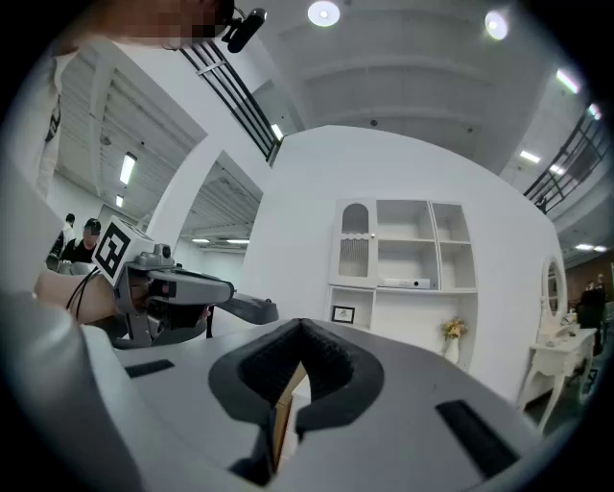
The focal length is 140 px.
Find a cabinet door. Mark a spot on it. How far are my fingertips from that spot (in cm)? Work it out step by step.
Where the fingertips would meet: pixel (296, 314), depth ~ 10.7 cm
Cabinet door: pixel (354, 243), depth ~ 92.3 cm
Forward = object depth - fingertip depth = 92.3 - 10.7 = 81.6 cm
Right of the fingertips ~ 32.7 cm
Down from the fingertips ~ -7.2 cm
Straight-line distance = sqrt(forward**2 + right**2 + down**2) = sqrt(81.6**2 + 32.7**2 + (-7.2)**2) = 88.2 cm
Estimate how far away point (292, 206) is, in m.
1.556
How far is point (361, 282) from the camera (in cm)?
82.3
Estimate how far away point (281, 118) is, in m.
2.832
